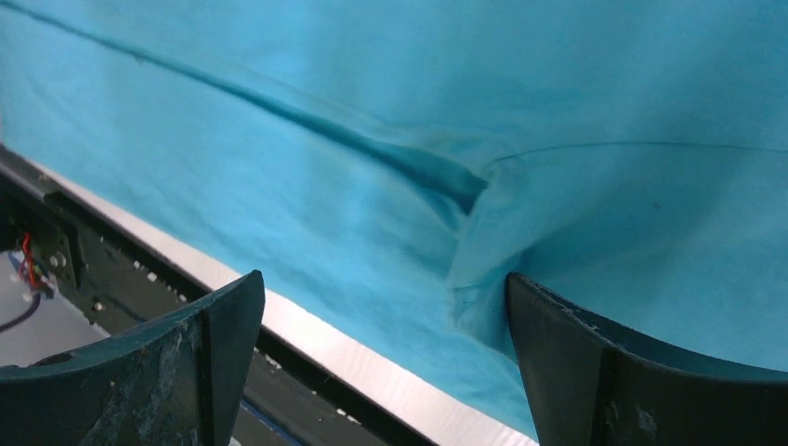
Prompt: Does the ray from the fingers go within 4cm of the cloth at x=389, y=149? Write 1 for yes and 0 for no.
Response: 1

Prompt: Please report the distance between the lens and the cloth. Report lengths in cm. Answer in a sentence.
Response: Its depth is about 17.1cm.

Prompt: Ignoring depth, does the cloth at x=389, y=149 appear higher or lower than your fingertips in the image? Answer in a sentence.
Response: The cloth at x=389, y=149 is higher in the image.

